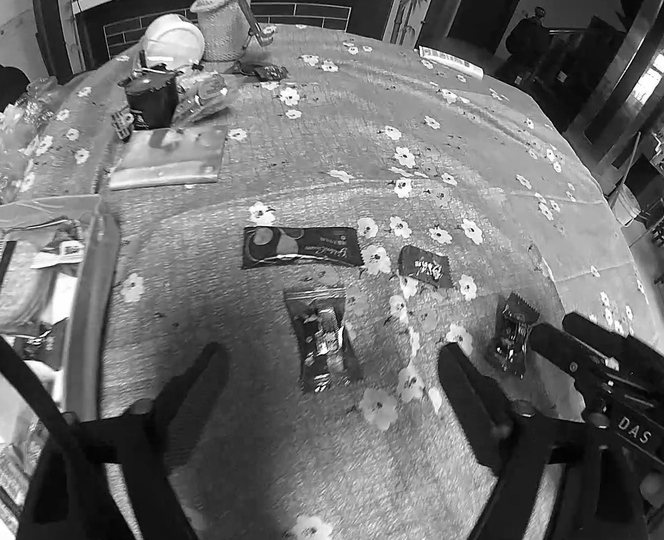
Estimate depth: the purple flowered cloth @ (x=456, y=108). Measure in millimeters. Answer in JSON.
{"result_mm": 375}

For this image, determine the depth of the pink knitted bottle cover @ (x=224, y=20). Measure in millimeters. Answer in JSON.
{"result_mm": 281}

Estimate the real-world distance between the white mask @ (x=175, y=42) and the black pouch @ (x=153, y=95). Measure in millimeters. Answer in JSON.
{"result_mm": 127}

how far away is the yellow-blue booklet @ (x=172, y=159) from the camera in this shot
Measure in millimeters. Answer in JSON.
{"result_mm": 229}

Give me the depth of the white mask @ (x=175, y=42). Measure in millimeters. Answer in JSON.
{"result_mm": 258}

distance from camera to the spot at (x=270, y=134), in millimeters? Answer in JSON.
{"result_mm": 271}

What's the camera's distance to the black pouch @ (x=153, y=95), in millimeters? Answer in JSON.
{"result_mm": 218}

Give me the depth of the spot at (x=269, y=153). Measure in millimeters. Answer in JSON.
{"result_mm": 256}

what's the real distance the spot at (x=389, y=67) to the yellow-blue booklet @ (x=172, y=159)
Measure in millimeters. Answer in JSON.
{"result_mm": 370}

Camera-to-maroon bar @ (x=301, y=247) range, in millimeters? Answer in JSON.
{"result_mm": 202}

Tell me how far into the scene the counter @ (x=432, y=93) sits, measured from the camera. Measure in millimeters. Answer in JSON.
{"result_mm": 374}

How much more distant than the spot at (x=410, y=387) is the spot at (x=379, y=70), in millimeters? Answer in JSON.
{"result_mm": 214}

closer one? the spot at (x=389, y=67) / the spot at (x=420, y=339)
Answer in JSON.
{"result": "spot at (x=420, y=339)"}

